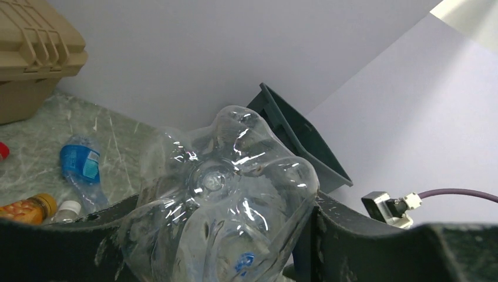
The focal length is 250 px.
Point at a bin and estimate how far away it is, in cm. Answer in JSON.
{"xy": [282, 118], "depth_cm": 58.3}
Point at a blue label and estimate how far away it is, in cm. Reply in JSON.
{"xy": [78, 155], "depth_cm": 47.3}
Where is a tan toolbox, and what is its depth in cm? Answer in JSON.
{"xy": [44, 56], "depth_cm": 35.9}
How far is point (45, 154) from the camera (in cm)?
47.8
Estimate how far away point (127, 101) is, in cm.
69.6
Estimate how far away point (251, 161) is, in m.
0.094
